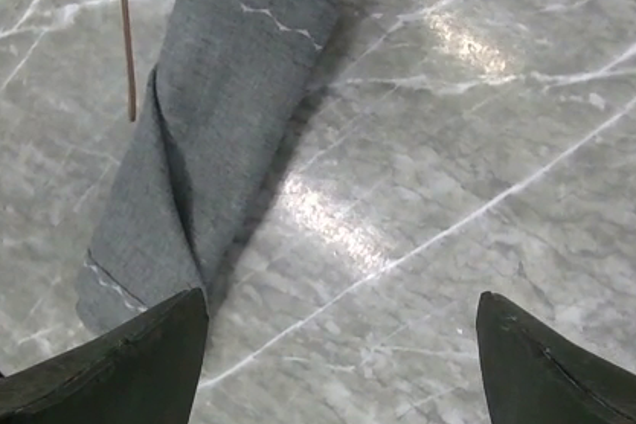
Say whether the grey cloth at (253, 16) is less than 30 centimetres from the pincer tips. (yes/no)

Yes

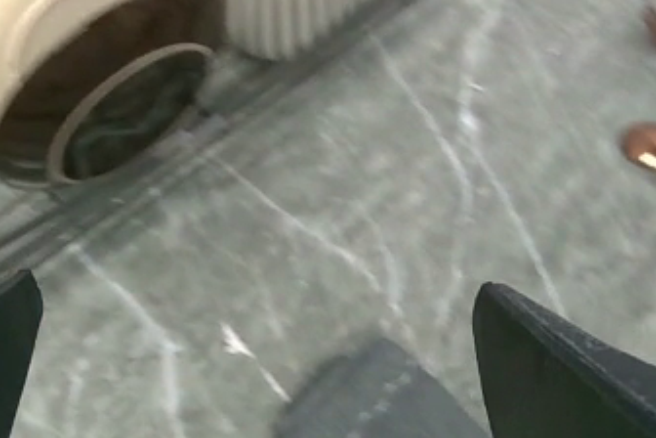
Say whether the grey cloth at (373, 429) is less than 10 centimetres from the pincer tips. (yes/no)

No

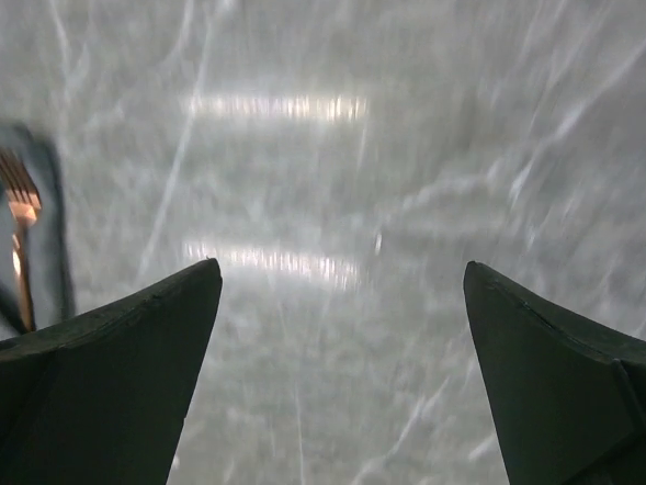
Say whether the grey cloth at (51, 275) is less than 69 centimetres from the pincer tips. (yes/no)

Yes

